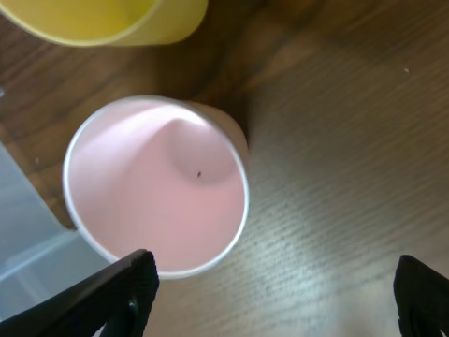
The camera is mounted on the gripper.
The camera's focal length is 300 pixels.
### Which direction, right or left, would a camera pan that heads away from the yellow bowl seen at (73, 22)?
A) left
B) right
B) right

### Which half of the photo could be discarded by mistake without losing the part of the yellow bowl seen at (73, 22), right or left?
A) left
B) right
B) right

